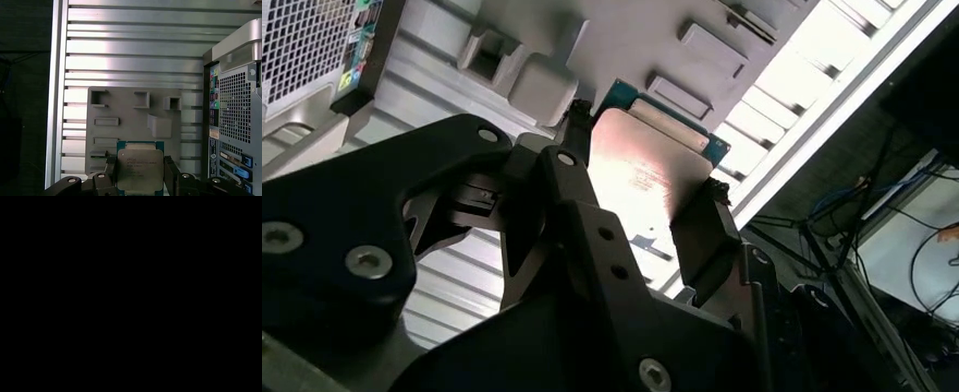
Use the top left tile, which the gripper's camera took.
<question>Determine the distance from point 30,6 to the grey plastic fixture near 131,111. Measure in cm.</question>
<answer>About 142.8 cm apart.</answer>
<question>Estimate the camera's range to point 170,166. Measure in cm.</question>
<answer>The camera is 13.3 cm from point 170,166.</answer>
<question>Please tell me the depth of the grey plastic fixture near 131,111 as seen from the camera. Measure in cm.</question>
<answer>It's 37.7 cm away.</answer>
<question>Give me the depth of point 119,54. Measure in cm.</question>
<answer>Roughly 39.0 cm from the viewpoint.</answer>
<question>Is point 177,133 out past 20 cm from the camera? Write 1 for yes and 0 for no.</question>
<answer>1</answer>
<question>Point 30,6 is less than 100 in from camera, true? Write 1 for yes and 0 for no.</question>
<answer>1</answer>
